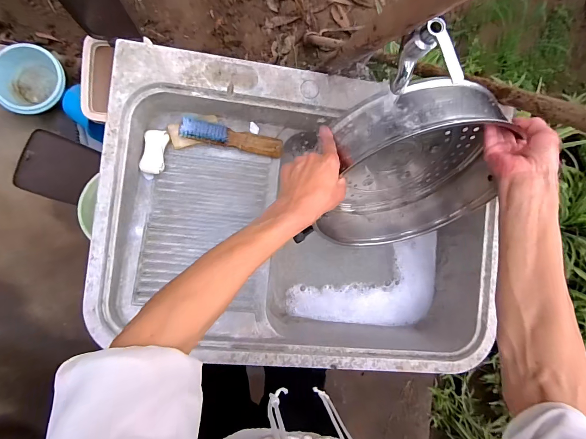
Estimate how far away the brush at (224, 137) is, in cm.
65.1
